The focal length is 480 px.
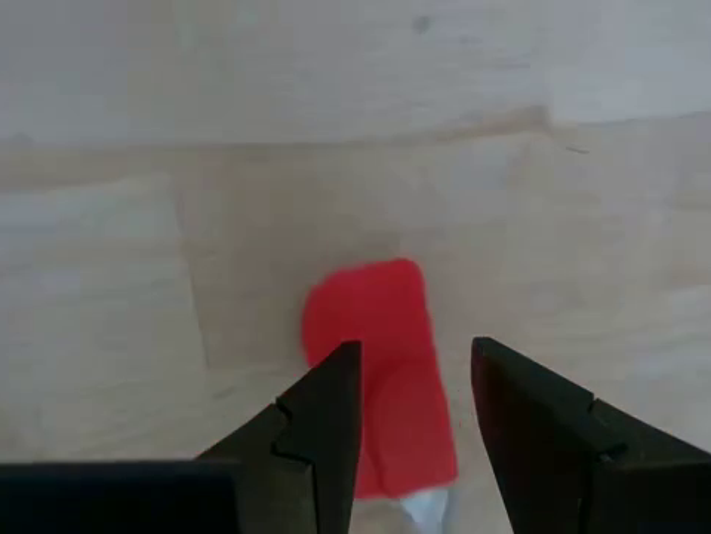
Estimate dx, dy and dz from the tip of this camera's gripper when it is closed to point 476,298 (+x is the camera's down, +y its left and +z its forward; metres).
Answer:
(-0.012, -0.019, 0.017)

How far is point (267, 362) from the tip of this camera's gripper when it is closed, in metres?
0.038

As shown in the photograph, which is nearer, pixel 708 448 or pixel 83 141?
pixel 83 141

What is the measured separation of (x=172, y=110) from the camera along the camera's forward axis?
0.355 feet

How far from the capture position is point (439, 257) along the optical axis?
0.123 meters

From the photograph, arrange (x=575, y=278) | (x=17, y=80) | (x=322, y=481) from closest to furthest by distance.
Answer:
1. (x=322, y=481)
2. (x=17, y=80)
3. (x=575, y=278)

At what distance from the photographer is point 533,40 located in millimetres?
116

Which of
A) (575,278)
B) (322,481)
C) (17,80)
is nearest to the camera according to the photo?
(322,481)

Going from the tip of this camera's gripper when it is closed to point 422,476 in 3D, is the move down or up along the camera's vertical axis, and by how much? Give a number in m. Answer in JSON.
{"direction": "down", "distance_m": 0.034}

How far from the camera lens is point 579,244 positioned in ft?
0.417

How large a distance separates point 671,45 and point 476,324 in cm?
8.8

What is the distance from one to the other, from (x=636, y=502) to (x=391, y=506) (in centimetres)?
9.7

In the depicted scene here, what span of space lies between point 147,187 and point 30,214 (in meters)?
0.026

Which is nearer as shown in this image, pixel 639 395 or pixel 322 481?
pixel 322 481

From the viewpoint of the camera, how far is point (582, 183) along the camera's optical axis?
12.4 centimetres

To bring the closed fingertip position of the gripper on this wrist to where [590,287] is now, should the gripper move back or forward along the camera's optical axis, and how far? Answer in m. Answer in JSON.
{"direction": "forward", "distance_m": 0.021}

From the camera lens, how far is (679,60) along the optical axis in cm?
12.1

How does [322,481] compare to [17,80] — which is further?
[17,80]

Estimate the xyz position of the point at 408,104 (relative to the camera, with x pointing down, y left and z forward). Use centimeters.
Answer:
(-3.9, -1.3, 11.5)

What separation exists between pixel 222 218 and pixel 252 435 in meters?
0.063

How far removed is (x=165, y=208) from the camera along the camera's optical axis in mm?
112

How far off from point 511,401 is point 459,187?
0.058 m

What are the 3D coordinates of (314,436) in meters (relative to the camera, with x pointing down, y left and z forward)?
(0.023, 0.005, 0.064)

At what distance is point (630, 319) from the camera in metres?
0.133

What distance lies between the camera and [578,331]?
5.19 inches

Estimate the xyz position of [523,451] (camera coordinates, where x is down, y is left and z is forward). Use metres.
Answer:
(0.030, -0.028, 0.077)

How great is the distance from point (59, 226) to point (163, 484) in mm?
94
